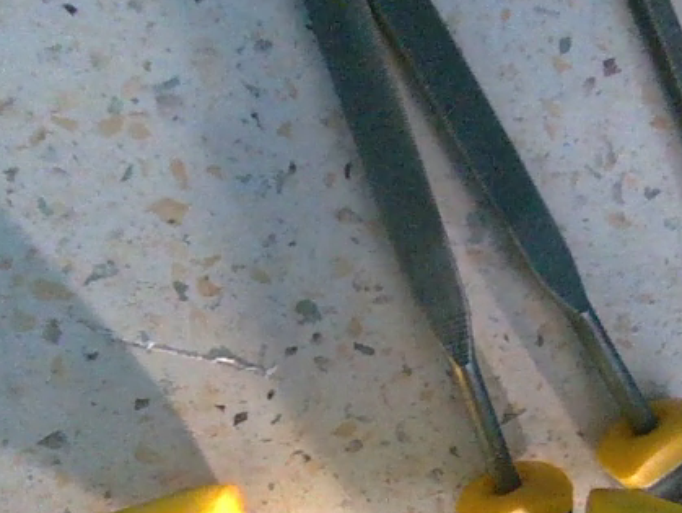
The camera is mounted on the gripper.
From the lens, point column 61, row 259 is about 9 cm away.
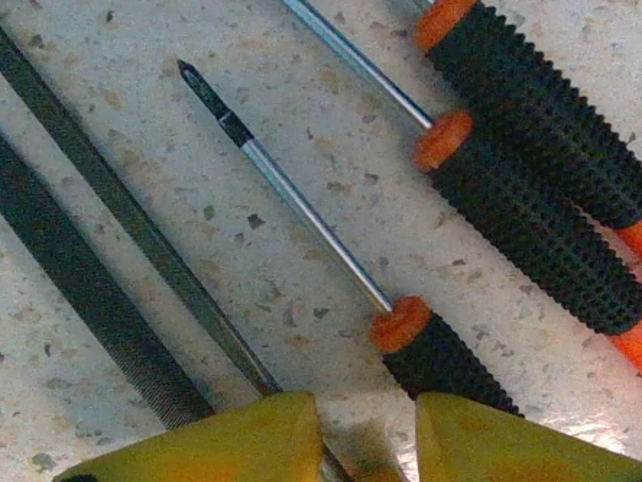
From the lens, point column 396, row 375 is about 9 cm away.
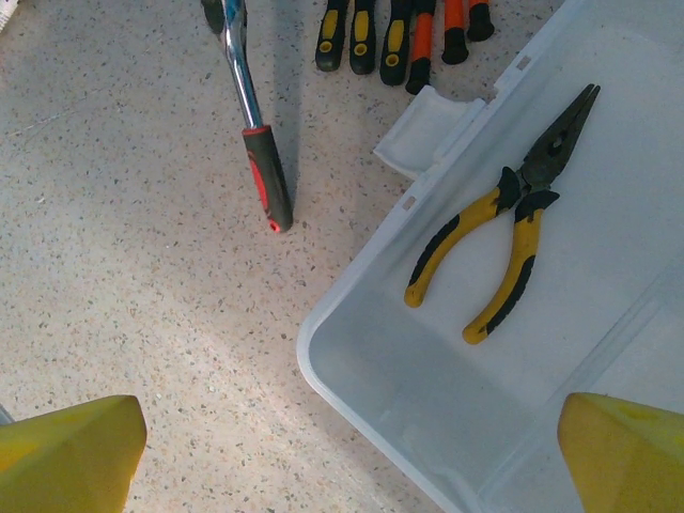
From the lens, point column 235, row 359 is about 28 cm away.
